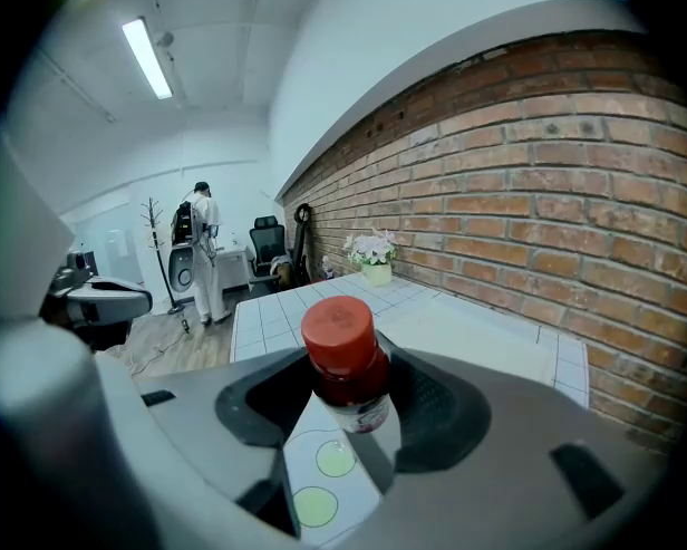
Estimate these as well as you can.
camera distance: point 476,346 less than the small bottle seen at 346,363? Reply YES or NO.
NO.
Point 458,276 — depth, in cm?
44.4 cm.
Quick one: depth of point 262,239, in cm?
239.0 cm.
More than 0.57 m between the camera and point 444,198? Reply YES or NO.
NO.
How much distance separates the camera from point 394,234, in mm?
601 mm.
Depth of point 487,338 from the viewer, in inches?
7.5 in.
